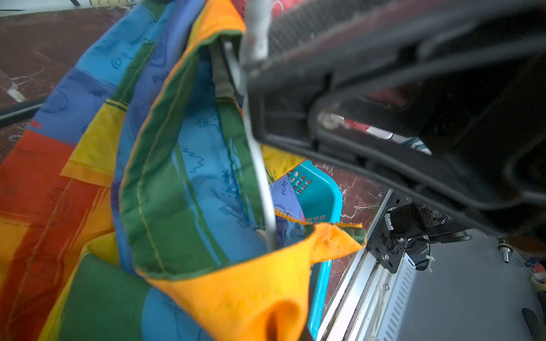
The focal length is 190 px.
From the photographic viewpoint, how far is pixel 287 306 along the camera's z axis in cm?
6.0

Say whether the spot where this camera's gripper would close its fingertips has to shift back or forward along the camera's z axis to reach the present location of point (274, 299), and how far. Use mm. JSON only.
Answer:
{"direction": "back", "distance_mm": 37}

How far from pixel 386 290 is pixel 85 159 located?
0.481m

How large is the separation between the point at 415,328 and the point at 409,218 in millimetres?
189

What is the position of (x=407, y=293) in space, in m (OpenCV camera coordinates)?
(0.269, 0.232, 0.381)

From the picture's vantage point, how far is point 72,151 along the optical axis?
0.148 m

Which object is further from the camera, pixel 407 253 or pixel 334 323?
pixel 407 253

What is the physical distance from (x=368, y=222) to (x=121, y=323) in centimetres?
43.5

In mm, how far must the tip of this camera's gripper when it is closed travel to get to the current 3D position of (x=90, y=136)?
169

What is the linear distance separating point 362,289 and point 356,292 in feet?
0.046

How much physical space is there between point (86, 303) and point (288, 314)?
13.0 centimetres

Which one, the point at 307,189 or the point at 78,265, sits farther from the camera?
the point at 307,189

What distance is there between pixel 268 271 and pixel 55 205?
6.97 inches

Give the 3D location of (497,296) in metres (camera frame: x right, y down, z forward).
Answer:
(0.540, 0.285, 0.457)

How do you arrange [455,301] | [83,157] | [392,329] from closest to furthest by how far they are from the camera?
[83,157], [392,329], [455,301]

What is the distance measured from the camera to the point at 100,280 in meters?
0.115

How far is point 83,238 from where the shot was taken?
5.61 inches

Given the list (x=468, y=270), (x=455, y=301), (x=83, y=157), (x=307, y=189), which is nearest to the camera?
(x=83, y=157)

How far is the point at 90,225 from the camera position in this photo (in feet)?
0.476

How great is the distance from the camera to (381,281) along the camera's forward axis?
14.63 inches

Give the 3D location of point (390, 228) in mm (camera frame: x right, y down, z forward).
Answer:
(254, 118, 412)

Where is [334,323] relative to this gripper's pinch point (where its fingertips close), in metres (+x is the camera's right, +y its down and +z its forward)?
(0.102, 0.184, 0.216)

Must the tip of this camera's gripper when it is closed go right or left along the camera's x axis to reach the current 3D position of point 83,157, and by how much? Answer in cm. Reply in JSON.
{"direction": "left", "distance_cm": 14.6}

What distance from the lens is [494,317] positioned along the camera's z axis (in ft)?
1.401

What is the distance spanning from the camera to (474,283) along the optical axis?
0.450 meters

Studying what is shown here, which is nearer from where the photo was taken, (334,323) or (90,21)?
(334,323)

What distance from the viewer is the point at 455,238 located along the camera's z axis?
0.310 m
